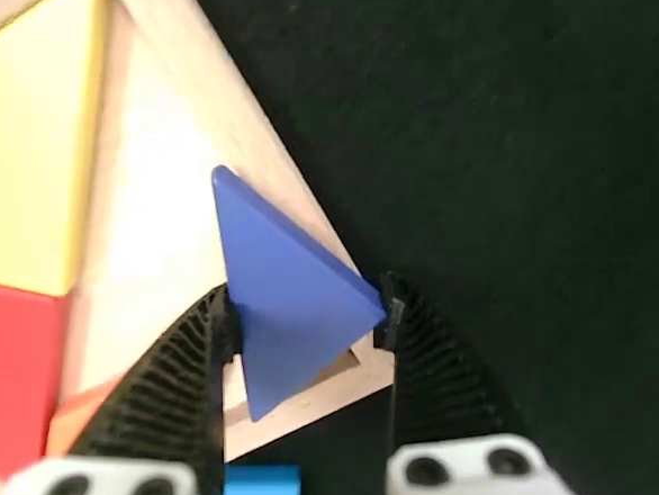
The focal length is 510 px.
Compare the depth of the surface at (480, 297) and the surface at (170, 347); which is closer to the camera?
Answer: The surface at (170, 347).
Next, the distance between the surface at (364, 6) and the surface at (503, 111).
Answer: 3.8 centimetres.
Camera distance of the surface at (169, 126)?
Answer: 11.4 centimetres.
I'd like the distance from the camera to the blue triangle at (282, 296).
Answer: 11.6 centimetres.
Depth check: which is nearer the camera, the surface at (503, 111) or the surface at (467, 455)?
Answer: The surface at (467, 455).
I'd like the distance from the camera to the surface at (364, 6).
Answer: 10.3 centimetres.
